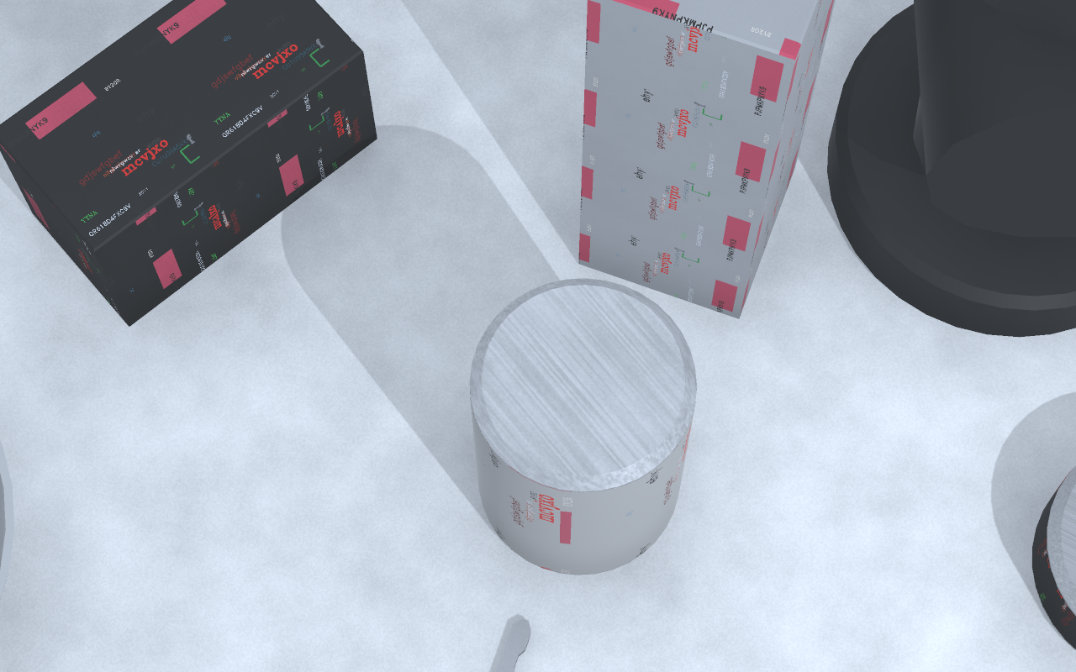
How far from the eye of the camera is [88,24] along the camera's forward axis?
89.8 centimetres

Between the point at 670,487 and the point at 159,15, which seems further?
the point at 159,15

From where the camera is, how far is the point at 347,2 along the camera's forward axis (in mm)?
901

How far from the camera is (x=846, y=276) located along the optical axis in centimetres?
85.7

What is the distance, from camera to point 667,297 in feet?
2.804

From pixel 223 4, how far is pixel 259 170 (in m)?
0.062

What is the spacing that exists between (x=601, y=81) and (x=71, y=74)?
0.211 metres

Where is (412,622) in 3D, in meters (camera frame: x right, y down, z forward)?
(-0.045, 0.103, 0.809)

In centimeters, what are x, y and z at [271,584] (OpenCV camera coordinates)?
(-9.7, 9.0, 81.4)

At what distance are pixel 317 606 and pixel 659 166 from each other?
205 millimetres

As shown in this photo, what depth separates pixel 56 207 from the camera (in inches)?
31.08

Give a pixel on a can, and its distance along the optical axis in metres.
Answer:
(581,423), 0.720 metres

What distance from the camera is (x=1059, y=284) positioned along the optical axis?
0.818 meters

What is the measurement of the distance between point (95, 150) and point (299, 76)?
0.077m

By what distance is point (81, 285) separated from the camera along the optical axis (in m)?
0.857

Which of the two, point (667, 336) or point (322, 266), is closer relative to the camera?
point (667, 336)

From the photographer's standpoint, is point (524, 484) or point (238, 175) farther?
point (238, 175)

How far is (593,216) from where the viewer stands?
81.3cm
